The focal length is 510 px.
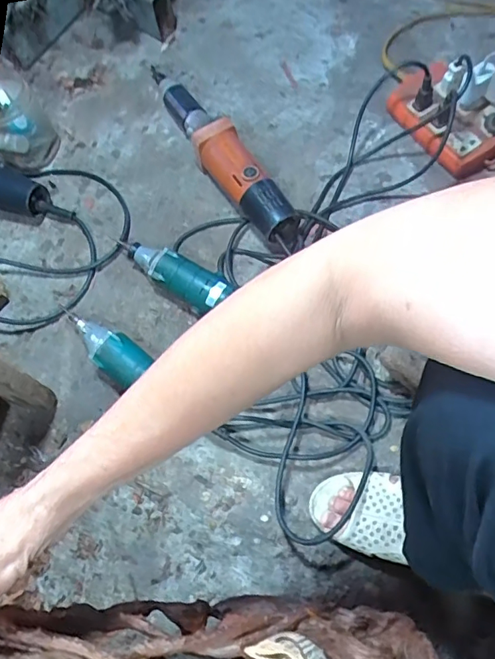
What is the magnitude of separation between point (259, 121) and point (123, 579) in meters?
0.68

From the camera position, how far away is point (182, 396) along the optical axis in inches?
11.38

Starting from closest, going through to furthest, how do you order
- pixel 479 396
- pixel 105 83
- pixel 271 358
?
pixel 479 396, pixel 271 358, pixel 105 83

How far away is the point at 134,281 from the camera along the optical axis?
71.0 cm

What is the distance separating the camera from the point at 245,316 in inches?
10.67

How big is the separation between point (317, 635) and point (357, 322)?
289 mm

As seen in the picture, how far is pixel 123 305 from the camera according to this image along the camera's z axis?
2.293 feet

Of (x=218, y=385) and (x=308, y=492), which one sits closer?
(x=218, y=385)

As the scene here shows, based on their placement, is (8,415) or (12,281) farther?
(12,281)

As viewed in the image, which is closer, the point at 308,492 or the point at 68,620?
the point at 68,620

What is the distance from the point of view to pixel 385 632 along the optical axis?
0.41m

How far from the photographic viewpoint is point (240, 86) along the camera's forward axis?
2.821ft

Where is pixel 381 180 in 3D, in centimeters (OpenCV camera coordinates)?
(19.5, -21.6, 73.4)

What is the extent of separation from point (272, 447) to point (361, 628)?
240 mm

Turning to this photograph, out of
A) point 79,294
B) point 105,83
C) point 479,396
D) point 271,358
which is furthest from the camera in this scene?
point 105,83

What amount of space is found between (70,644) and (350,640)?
208mm

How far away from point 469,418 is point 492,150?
65.0cm

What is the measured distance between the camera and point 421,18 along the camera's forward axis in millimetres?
789

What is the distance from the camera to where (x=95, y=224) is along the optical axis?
0.76m

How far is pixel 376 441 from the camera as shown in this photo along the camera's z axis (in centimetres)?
59.8

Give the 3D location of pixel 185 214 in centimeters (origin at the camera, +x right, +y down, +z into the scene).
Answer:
(-9.3, -17.2, 75.7)

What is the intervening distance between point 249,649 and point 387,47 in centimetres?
88.2

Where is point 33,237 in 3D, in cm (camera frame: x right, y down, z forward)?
(-31.9, -13.7, 75.5)
